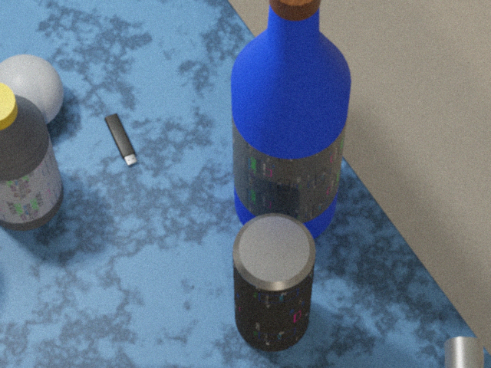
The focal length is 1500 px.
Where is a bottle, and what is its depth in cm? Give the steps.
Position in the image: (289, 118)
Edge pixels: (232, 119), (346, 119)
Size in the image = 346 - 232 = 114 px
True size ≈ 7.4 cm
Depth = focal length * true size / size in the image = 1500 * 7.4 / 114 = 97.4 cm
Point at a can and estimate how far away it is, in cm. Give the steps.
Position in the image: (273, 281)
Edge pixels: (233, 282), (312, 282)
Size in the image = 312 - 233 = 79 px
True size ≈ 5.2 cm
Depth = focal length * true size / size in the image = 1500 * 5.2 / 79 = 98.7 cm
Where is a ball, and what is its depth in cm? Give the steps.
Position in the image: (34, 82)
Edge pixels: (9, 58), (61, 105)
Size in the image = sqrt((61 - 9)^2 + (105 - 58)^2) = 70 px
True size ≈ 5.1 cm
Depth = focal length * true size / size in the image = 1500 * 5.1 / 70 = 109.3 cm
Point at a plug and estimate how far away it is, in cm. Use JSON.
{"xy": [120, 139], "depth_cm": 113.2}
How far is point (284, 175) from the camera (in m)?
0.988
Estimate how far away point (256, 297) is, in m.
0.968
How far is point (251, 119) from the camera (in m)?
0.935
